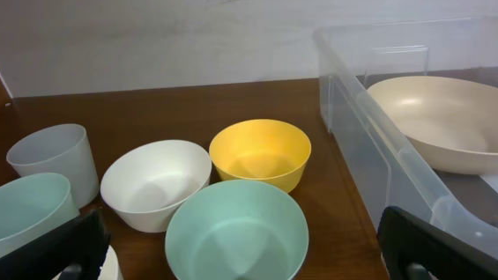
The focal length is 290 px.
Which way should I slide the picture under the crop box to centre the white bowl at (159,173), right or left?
Right
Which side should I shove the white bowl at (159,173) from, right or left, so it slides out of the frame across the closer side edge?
Right
